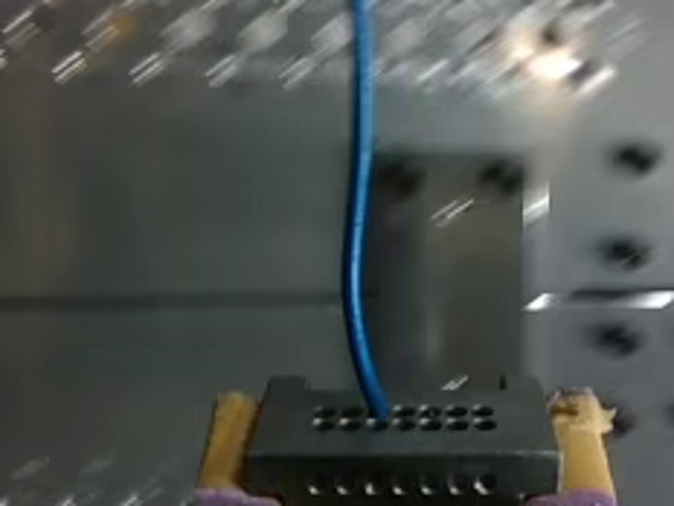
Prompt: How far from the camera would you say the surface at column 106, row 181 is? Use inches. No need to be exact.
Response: 10 in

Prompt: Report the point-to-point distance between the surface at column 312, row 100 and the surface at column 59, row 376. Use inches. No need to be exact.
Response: 4 in

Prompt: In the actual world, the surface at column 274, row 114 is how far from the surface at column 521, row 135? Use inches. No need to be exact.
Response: 3 in

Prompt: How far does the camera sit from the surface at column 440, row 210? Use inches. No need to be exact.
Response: 10 in

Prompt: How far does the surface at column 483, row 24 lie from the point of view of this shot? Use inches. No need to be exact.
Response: 10 in

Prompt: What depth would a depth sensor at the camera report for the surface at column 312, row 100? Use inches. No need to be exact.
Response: 10 in

